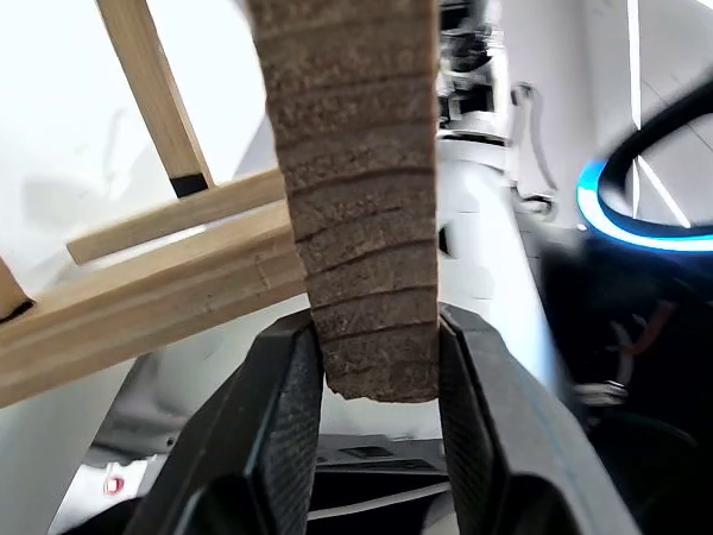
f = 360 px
Pixel (162, 306) or pixel (376, 74), farther from camera?
pixel (162, 306)

Please verify whether the lens is less than 2 inches from pixel (307, 354).
no

Give the depth of pixel (317, 96) relative to the camera.
2.7 inches

Do you think pixel (469, 315) or pixel (80, 207) is closer to the camera?
pixel (469, 315)

distance camera pixel (390, 276)
3.1 inches

